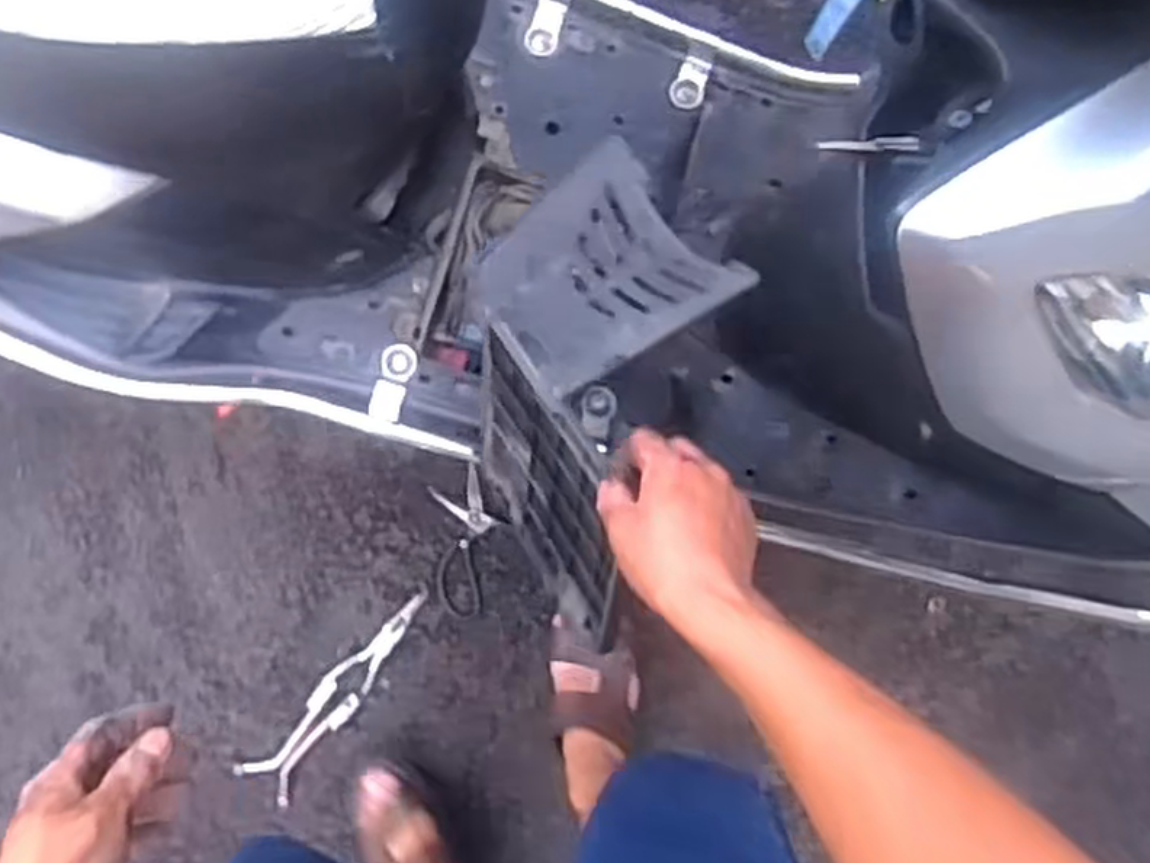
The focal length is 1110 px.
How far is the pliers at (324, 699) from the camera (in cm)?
131.3
